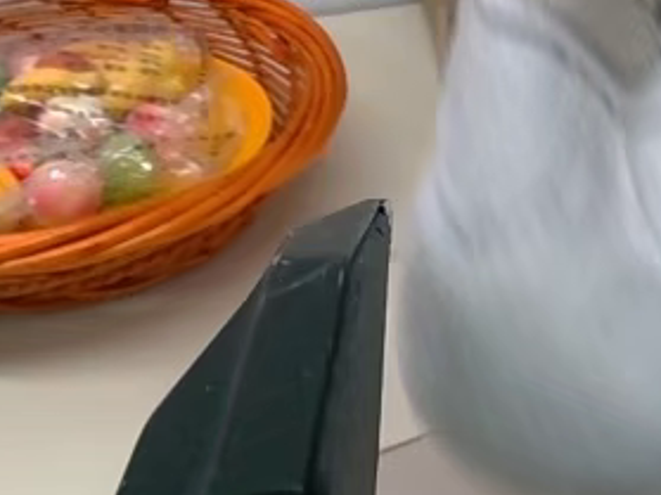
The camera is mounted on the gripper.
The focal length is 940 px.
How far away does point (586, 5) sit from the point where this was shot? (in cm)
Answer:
Point (586, 5) sits about 10.8 cm away.
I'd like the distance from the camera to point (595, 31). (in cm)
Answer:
Maybe 10.9 cm.
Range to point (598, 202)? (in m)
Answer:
I'd estimate 0.107 m.
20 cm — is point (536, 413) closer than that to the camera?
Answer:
Yep
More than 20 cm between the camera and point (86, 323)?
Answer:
Yep
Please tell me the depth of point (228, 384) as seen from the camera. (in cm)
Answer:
Close to 7.3 cm.
